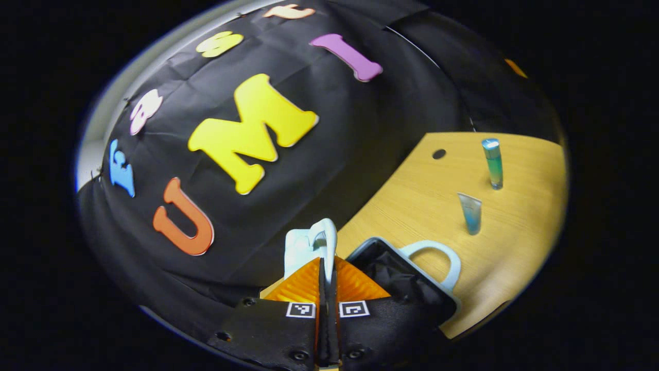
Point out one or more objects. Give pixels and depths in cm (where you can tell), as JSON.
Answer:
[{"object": "wooden table", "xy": [412, 201], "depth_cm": 40.5}, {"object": "blue-green bottle", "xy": [492, 163]}, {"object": "small blue tube", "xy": [470, 212]}]

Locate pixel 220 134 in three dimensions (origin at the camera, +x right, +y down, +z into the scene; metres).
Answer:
(-0.311, -0.172, 0.370)

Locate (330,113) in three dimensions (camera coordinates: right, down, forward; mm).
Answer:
(4, -244, 434)

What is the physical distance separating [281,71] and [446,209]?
24.80 inches

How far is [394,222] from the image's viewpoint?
0.40 meters

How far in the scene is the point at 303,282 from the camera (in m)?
0.09

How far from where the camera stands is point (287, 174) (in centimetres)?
44.8

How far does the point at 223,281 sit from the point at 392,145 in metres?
0.88

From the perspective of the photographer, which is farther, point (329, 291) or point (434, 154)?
point (434, 154)

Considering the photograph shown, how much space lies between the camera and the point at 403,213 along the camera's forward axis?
1.310 ft

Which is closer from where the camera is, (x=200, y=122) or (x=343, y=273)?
(x=343, y=273)

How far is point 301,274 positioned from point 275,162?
0.39 m

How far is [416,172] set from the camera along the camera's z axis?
0.46 metres

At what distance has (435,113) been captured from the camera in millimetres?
507

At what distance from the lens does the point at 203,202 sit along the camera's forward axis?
15.70 inches

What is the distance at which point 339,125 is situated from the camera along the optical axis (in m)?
0.45

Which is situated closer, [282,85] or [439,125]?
[282,85]

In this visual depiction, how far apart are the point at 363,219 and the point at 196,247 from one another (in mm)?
619
